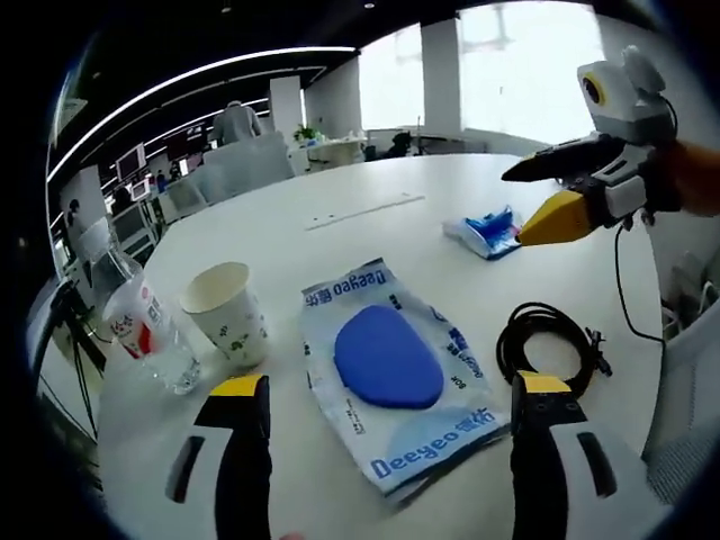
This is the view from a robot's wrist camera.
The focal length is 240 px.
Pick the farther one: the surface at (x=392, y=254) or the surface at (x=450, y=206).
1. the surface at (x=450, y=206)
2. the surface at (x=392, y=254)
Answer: 1
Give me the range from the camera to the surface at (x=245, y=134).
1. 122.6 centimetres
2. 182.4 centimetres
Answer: 2
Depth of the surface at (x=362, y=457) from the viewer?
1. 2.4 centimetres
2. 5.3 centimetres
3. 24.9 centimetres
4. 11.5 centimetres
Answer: 4
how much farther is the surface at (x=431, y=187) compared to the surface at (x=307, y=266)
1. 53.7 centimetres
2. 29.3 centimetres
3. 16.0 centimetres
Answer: 2
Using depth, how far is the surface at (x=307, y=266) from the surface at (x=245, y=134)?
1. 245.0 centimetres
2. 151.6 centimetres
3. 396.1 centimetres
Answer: 1
